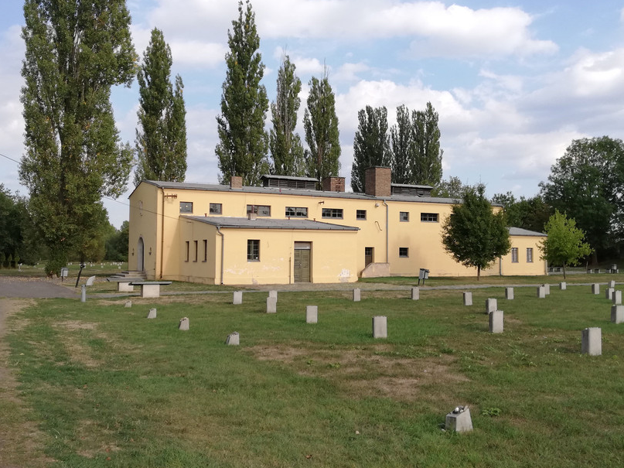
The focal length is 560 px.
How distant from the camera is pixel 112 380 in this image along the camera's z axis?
340 inches

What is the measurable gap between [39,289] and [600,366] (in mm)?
27242

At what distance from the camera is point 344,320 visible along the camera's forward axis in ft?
51.0

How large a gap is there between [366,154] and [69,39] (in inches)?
1342

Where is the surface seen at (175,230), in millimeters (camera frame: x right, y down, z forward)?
(-9360, -265, 38083)

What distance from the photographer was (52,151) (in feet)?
119

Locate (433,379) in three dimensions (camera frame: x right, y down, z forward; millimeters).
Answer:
(1854, 2229, 8678)

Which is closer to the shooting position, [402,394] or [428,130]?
[402,394]

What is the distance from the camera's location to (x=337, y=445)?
5.81 m

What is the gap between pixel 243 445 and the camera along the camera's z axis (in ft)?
18.8

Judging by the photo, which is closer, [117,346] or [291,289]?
[117,346]

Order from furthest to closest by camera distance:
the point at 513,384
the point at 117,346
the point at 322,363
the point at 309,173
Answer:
the point at 309,173 → the point at 117,346 → the point at 322,363 → the point at 513,384

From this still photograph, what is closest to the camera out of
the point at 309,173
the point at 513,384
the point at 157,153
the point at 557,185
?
the point at 513,384

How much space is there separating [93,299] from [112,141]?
17268mm

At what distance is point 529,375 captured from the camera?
882 centimetres

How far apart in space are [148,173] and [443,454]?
4292cm

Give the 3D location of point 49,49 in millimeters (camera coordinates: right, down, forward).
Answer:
(-17233, -12145, 36076)

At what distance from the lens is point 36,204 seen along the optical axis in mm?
36365

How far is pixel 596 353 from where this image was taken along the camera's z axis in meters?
10.4

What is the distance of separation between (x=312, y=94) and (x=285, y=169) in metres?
8.68

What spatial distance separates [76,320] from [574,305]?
16.8 metres

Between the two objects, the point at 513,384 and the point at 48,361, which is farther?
the point at 48,361

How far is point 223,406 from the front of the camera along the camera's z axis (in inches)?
282
